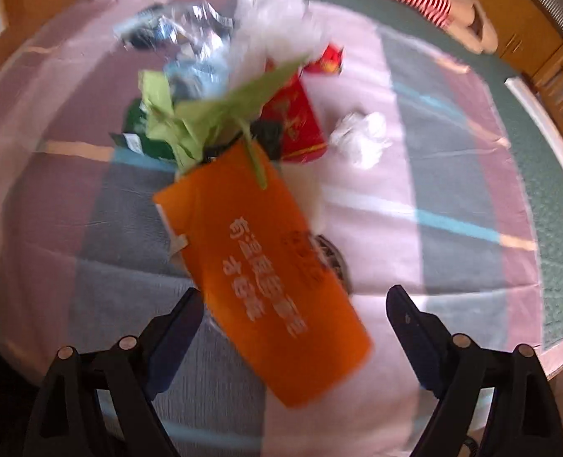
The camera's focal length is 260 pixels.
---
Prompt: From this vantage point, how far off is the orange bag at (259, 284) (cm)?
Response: about 11.8 cm

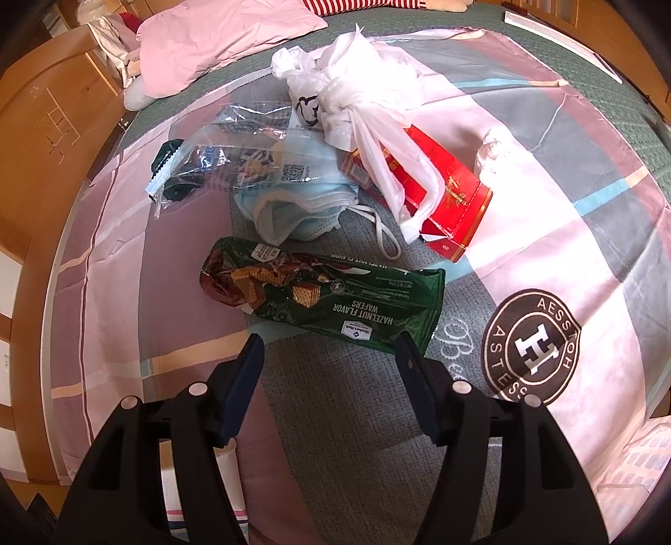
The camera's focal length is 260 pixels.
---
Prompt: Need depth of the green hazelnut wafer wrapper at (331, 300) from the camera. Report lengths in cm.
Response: about 13.5 cm

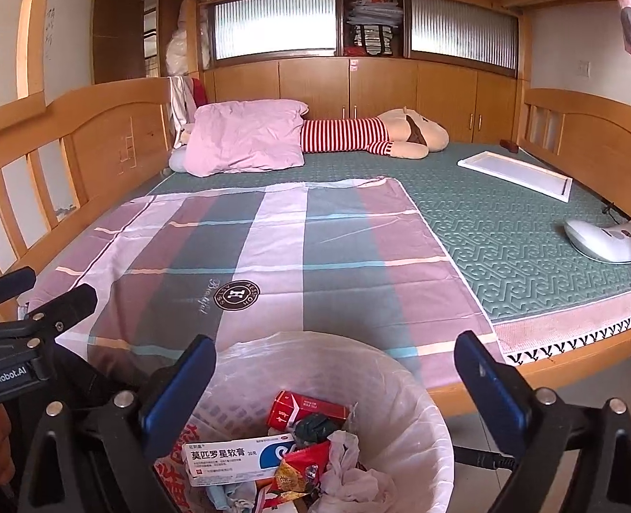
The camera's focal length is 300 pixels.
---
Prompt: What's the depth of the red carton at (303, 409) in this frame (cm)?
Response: about 32.2 cm

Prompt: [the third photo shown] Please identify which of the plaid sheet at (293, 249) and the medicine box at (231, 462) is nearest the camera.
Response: the medicine box

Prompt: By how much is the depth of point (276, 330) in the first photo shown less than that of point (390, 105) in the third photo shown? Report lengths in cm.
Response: 134.3 cm

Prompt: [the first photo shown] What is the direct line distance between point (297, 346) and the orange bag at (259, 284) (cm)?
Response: about 3.6 cm

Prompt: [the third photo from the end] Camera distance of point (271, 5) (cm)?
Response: about 14.9 cm

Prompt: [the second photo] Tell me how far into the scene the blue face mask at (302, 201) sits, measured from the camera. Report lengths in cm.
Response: about 15.7 cm

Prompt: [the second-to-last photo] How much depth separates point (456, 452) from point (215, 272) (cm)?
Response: about 9.2 cm

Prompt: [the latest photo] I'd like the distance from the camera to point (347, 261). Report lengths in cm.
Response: about 55.6 cm

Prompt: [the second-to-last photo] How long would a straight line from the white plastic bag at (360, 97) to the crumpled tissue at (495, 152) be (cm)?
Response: about 9.3 cm

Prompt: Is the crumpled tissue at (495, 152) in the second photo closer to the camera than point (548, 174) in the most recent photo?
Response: yes

